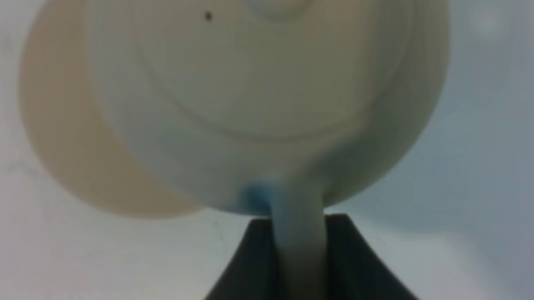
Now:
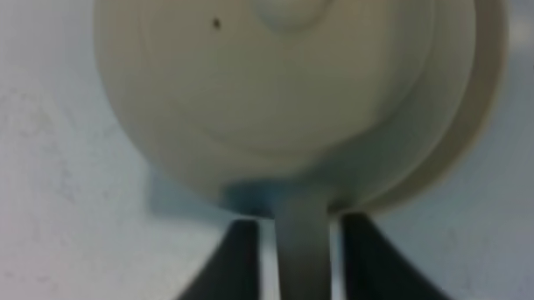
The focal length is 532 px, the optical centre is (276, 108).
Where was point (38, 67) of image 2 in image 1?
out of view
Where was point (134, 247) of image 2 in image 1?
[36, 255]
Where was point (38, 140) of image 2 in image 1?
out of view
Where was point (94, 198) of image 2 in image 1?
[1, 221]
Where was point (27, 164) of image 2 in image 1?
out of view
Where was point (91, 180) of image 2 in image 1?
out of view
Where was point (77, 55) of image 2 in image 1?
out of view
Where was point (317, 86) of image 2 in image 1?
[129, 112]
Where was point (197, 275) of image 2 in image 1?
on the gripper
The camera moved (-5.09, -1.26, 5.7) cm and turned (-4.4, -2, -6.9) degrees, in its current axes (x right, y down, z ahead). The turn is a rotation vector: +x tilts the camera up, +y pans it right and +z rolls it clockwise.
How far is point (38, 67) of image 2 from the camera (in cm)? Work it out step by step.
In image 1: out of view, so can't triangulate
Estimated depth ≈ 17.3 cm
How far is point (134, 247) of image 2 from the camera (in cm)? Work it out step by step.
In image 1: (36, 255)
Lens distortion: small
Without the rotation = (36, 255) rotated by (4.4, 2, 6.9) degrees = (49, 182)
Shift in x = 49 - 134 = -85 px
Pixels from centre = 49 - 276 = -227 px
Depth = (focal length * move right - pixels from centre * move ahead) / shift = (532 * (-5.09) - (-227) * 5.7) / (-85) = (-2707.88 - (-1293.9)) / (-85) = -1413.98 / (-85) = 16.6 cm
